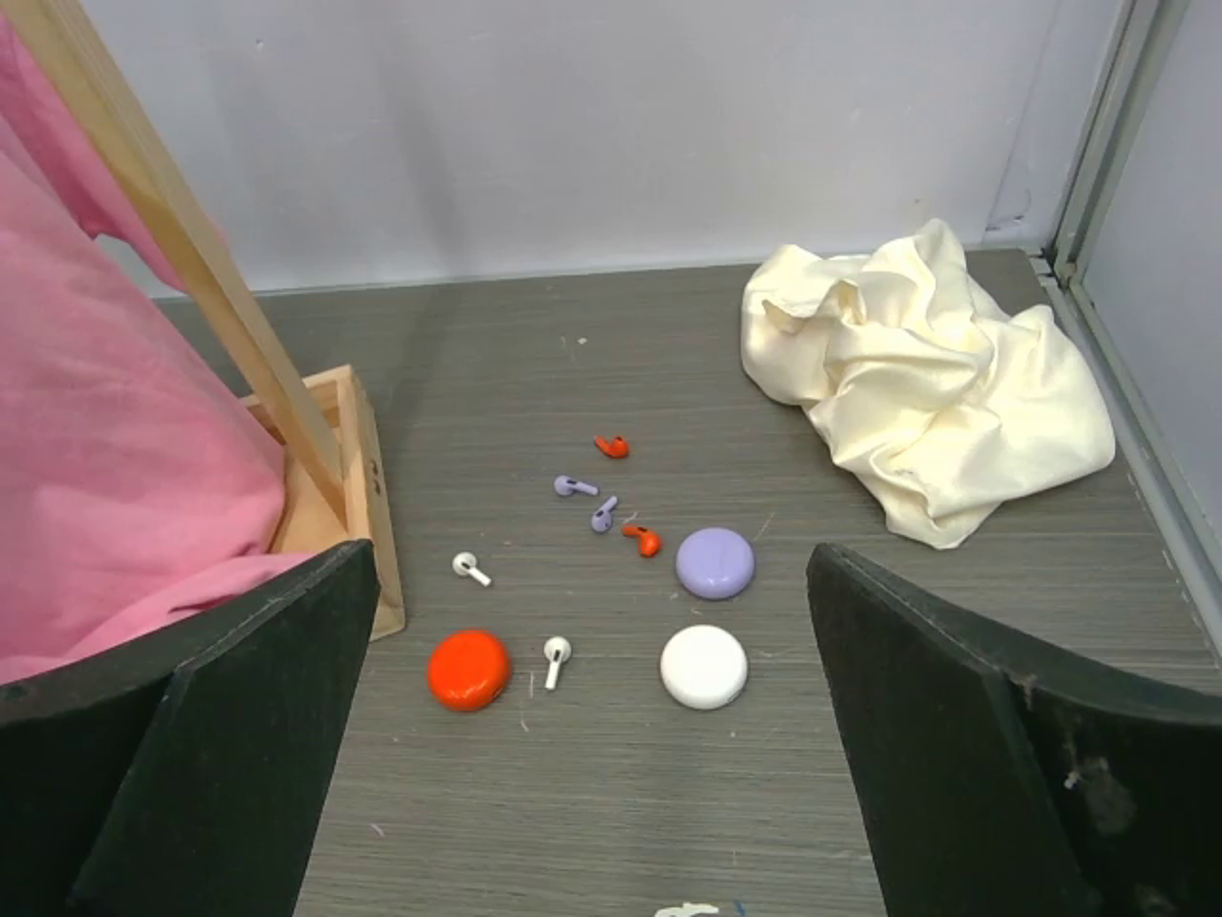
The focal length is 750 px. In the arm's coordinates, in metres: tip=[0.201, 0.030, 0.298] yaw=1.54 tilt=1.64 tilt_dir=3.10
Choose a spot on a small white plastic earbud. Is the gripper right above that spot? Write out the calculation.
Small white plastic earbud: pixel (464, 562)
Going straight down, the gripper lands: below the picture
Offset right in the picture ≈ -0.133 m
Offset up in the picture ≈ 0.219 m
Picture right, in the arm's axes = (cos(yaw), sin(yaw)) = (cos(1.54), sin(1.54)) = (0.031, 1.000)
Picture up, in the arm's axes = (-sin(yaw), cos(yaw)) = (-1.000, 0.031)
Move = offset right * picture right + offset up * picture up = -0.133 * (0.031, 1.000) + 0.219 * (-1.000, 0.031) = (-0.223, -0.126) m
New position = tip + move = (0.201, 0.030) + (-0.223, -0.126) = (-0.022, -0.096) m
Length of the move = sqrt((-0.223)^2 + (-0.126)^2) = 0.256 m
Lined up (within 0.02 m)? 0.256 >= 0.02, so no
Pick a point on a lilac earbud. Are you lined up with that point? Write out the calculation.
Lilac earbud: pixel (600, 520)
Going straight down, the gripper lands: below the picture
Offset right in the picture ≈ -0.039 m
Offset up in the picture ≈ 0.243 m
Picture right, in the arm's axes = (cos(yaw), sin(yaw)) = (cos(1.54), sin(1.54)) = (0.031, 1.000)
Picture up, in the arm's axes = (-sin(yaw), cos(yaw)) = (-1.000, 0.031)
Move = offset right * picture right + offset up * picture up = -0.039 * (0.031, 1.000) + 0.243 * (-1.000, 0.031) = (-0.244, -0.031) m
New position = tip + move = (0.201, 0.030) + (-0.244, -0.031) = (-0.043, -0.001) m
Length of the move = sqrt((-0.244)^2 + (-0.031)^2) = 0.246 m
Lined up (within 0.02 m)? 0.246 >= 0.02, so no
